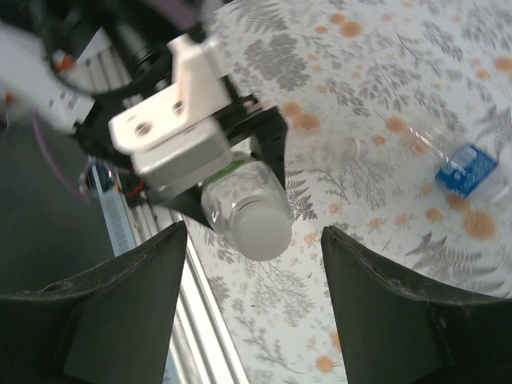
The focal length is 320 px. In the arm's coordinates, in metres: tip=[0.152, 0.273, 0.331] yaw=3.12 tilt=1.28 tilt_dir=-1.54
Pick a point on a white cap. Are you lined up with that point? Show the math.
White cap: pixel (264, 228)
Going straight down, the gripper lands at: (263, 243)
Offset right in the image ≈ 0.002 m
Offset up in the image ≈ 0.008 m
Image right, in the arm's axes = (cos(yaw), sin(yaw)) = (cos(3.12), sin(3.12)) = (-1.000, 0.022)
Image up, in the arm's axes = (-sin(yaw), cos(yaw)) = (-0.022, -1.000)
Move = offset right × image right + offset up × image up = 0.002 × (-1.000, 0.022) + 0.008 × (-0.022, -1.000) = (-0.002, -0.008) m
Target = tip + move = (0.152, 0.273) + (-0.002, -0.008) = (0.150, 0.265) m
Distance to move = √((-0.002)² + (-0.008)²) = 0.008 m
Lined up (within 0.02 m)? 0.008 < 0.02, so yes
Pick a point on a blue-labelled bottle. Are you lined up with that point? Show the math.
Blue-labelled bottle: pixel (464, 170)
Going straight down, the gripper lands at: (263, 243)
Offset right in the image ≈ 0.218 m
Offset up in the image ≈ 0.140 m
Image right, in the arm's axes = (cos(yaw), sin(yaw)) = (cos(3.12), sin(3.12)) = (-1.000, 0.022)
Image up, in the arm's axes = (-sin(yaw), cos(yaw)) = (-0.022, -1.000)
Move = offset right × image right + offset up × image up = 0.218 × (-1.000, 0.022) + 0.140 × (-0.022, -1.000) = (-0.221, -0.135) m
Target = tip + move = (0.152, 0.273) + (-0.221, -0.135) = (-0.069, 0.138) m
Distance to move = √((-0.221)² + (-0.135)²) = 0.259 m
Lined up (within 0.02 m)? 0.259 ≥ 0.02, so no
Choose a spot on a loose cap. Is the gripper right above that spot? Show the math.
Loose cap: pixel (354, 213)
Going straight down, the gripper lands at: (263, 243)
Offset right in the image ≈ 0.083 m
Offset up in the image ≈ 0.108 m
Image right, in the arm's axes = (cos(yaw), sin(yaw)) = (cos(3.12), sin(3.12)) = (-1.000, 0.022)
Image up, in the arm's axes = (-sin(yaw), cos(yaw)) = (-0.022, -1.000)
Move = offset right × image right + offset up × image up = 0.083 × (-1.000, 0.022) + 0.108 × (-0.022, -1.000) = (-0.085, -0.106) m
Target = tip + move = (0.152, 0.273) + (-0.085, -0.106) = (0.067, 0.167) m
Distance to move = √((-0.085)² + (-0.106)²) = 0.136 m
Lined up (within 0.02 m)? 0.136 ≥ 0.02, so no
